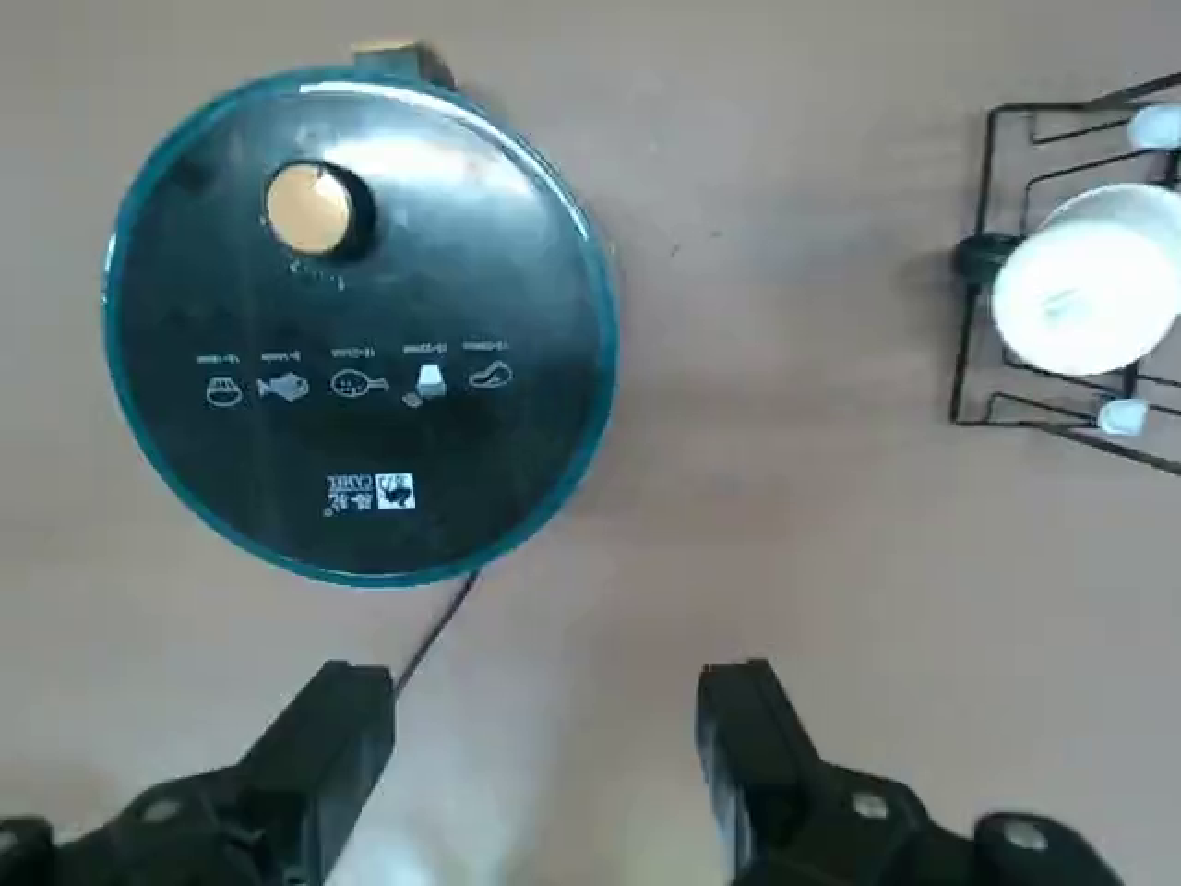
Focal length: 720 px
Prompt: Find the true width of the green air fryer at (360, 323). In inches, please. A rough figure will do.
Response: around 8 in

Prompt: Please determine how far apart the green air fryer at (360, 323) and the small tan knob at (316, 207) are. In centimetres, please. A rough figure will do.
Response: around 5 cm

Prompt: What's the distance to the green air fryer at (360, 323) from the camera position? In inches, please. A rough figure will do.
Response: around 11 in

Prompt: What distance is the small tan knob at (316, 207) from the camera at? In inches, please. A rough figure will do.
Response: around 10 in

